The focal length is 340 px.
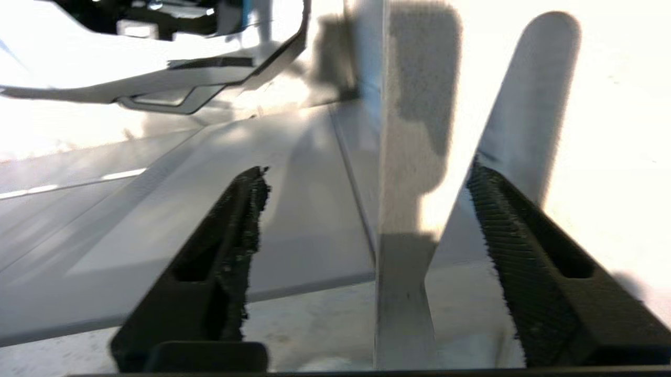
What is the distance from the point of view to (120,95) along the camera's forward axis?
652mm

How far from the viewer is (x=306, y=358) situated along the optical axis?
12.2 centimetres

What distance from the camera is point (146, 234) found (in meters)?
0.281

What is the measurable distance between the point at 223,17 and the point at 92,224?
42.4cm

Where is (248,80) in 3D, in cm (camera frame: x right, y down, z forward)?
(-17.2, -21.5, 65.0)

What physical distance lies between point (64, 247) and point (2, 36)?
53.1cm

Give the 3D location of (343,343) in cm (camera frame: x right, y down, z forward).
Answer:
(0.2, 5.7, 12.6)

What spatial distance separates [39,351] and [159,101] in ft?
2.084

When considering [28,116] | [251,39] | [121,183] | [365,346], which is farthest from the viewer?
[28,116]

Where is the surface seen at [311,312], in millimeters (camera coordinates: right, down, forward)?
(-11, 51, 141)

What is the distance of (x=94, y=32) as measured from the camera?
1.913ft

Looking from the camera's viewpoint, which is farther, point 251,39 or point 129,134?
point 129,134

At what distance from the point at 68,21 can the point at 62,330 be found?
619 mm

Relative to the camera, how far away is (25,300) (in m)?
0.209

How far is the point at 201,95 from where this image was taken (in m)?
0.675

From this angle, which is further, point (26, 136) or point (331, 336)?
point (26, 136)

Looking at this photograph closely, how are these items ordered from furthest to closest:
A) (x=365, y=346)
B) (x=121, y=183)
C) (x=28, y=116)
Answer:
(x=28, y=116)
(x=121, y=183)
(x=365, y=346)

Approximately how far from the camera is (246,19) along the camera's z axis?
0.577m

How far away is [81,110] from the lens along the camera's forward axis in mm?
761

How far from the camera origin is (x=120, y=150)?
682mm

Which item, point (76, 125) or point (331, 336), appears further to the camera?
point (76, 125)

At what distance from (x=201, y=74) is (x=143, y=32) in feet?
0.432

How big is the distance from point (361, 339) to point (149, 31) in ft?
2.302
